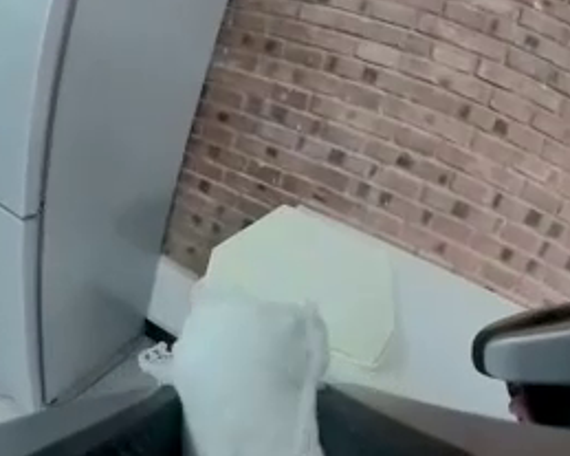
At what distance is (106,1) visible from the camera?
464 mm

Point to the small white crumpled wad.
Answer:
[249, 406]

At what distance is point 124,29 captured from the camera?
0.534 m

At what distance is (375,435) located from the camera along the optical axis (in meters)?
0.067

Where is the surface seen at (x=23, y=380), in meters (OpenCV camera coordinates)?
(-0.668, 0.403, 0.659)

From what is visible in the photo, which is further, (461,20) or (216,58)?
(216,58)

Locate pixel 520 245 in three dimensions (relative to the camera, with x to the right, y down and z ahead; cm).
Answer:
(64.7, 4.8, 82.8)

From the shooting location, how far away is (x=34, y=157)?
46.5 cm

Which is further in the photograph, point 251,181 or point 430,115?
point 251,181

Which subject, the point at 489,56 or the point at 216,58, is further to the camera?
the point at 216,58

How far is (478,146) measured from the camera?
803 millimetres

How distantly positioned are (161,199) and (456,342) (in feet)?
2.810

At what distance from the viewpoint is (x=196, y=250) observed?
1121 mm

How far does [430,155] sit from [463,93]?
18.1 centimetres

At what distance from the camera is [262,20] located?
0.866 meters

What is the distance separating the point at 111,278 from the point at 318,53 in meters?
0.862

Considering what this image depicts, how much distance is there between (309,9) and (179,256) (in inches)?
35.59

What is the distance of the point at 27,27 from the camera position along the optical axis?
1.254 feet
